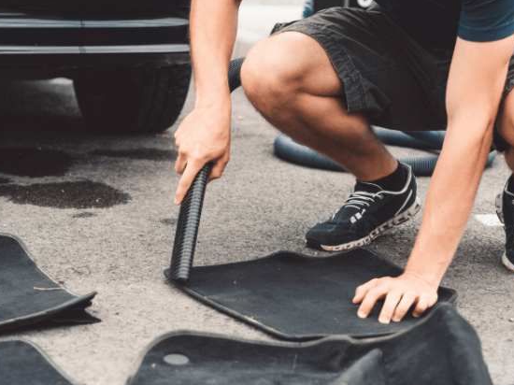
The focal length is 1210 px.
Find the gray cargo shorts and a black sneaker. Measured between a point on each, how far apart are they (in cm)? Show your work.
Gray cargo shorts: pixel (422, 70), depth ≈ 240.9 cm
Black sneaker: pixel (365, 216), depth ≈ 251.6 cm
Offset across the image ≈ 30.2 cm
Depth offset = 251.6 - 240.9 = 10.7 cm
Distance = sqrt(offset across the image^2 + depth offset^2) = sqrt(30.2^2 + 10.7^2) = 32.0 cm
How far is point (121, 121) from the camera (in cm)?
326.7
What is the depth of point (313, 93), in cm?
239.5
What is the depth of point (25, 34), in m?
2.569
